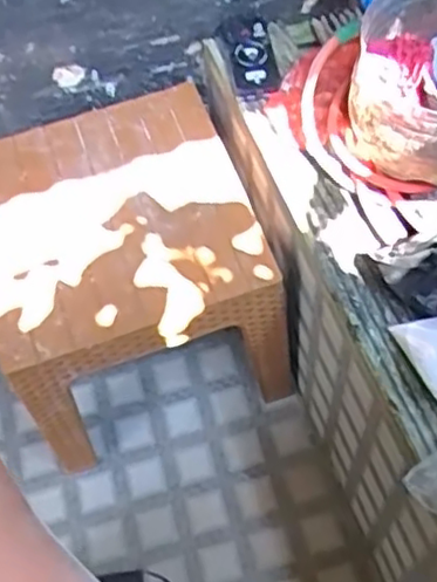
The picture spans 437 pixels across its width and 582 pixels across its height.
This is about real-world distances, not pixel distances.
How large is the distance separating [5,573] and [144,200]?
41.01 inches

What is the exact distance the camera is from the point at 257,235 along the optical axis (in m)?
1.22

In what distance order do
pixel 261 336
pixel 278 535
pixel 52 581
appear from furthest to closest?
pixel 278 535 > pixel 261 336 > pixel 52 581

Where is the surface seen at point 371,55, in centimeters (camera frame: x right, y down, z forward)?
(21.5, -32.8, 105.4)

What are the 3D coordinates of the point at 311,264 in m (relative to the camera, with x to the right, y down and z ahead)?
(0.142, -0.041, 1.145)

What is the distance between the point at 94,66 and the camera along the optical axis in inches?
49.90

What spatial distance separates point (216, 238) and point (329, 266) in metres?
0.21

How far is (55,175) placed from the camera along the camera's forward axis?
4.185ft

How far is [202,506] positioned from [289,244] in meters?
0.59

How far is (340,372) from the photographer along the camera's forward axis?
120.4cm

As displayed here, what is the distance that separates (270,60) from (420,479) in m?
0.70

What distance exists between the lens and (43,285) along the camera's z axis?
119.4cm

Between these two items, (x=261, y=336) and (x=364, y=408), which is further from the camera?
(x=261, y=336)

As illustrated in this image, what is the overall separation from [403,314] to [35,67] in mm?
704

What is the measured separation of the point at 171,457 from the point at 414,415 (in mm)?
674

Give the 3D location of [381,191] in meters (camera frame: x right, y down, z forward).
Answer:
(0.247, -0.150, 1.137)

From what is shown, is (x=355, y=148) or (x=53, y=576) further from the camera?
(x=355, y=148)

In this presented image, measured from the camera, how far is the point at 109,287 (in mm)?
1184

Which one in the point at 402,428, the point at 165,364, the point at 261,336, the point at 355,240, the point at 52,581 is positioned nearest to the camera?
the point at 52,581

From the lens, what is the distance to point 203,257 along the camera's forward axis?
1.20 metres

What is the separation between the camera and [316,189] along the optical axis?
3.813 feet

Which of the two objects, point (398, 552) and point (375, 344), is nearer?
point (375, 344)

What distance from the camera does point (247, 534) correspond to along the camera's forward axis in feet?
4.69
